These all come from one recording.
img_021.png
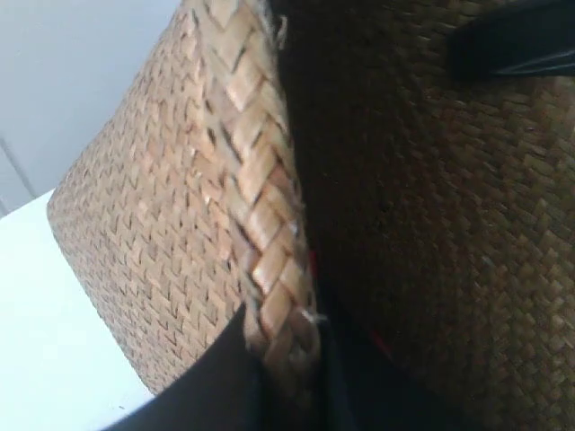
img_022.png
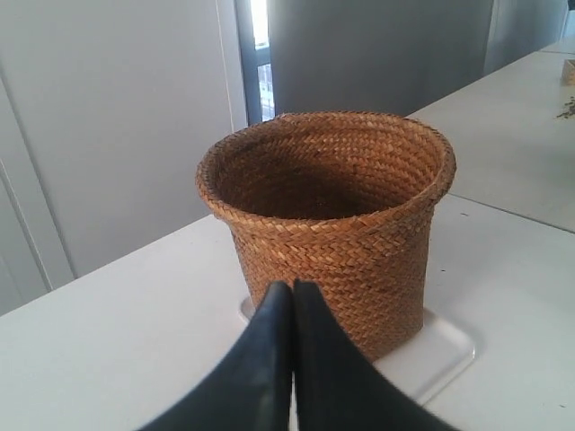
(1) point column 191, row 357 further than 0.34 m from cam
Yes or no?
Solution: yes
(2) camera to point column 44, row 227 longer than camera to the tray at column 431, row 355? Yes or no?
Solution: yes
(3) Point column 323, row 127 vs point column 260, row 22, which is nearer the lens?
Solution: point column 323, row 127
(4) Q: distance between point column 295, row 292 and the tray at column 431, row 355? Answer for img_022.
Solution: 0.460 m
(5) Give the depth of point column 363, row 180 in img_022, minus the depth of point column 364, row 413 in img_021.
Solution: 0.495 m
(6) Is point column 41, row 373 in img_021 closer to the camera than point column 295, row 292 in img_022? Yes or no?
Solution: no
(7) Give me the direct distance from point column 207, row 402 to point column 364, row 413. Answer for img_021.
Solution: 0.023 m
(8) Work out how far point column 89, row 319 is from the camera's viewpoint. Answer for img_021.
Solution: 0.478 m
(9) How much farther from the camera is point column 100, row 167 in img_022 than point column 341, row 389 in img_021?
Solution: 0.982 m
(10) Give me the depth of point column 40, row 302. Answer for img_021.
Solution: 0.503 m
